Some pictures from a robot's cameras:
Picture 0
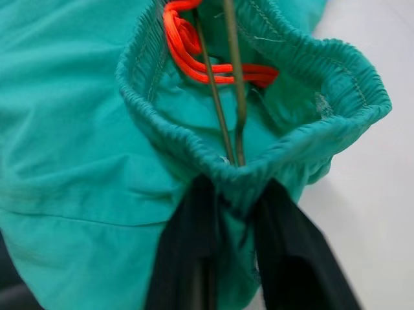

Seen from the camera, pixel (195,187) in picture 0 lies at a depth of 7 cm.
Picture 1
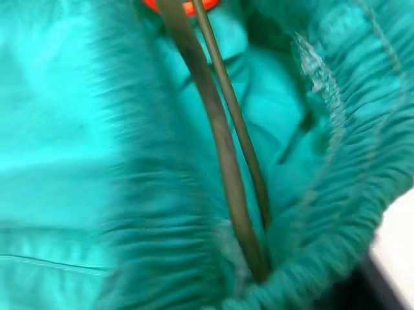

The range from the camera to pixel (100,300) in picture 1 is 8 cm.
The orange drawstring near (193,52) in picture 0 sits 13 cm from the camera.
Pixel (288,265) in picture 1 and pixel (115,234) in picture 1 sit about 6 cm from each other.
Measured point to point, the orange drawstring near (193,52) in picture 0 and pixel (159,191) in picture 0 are 7 cm apart.
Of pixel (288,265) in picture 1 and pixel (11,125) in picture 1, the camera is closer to pixel (288,265) in picture 1.
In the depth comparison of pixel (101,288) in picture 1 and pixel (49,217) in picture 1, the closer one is pixel (101,288) in picture 1.
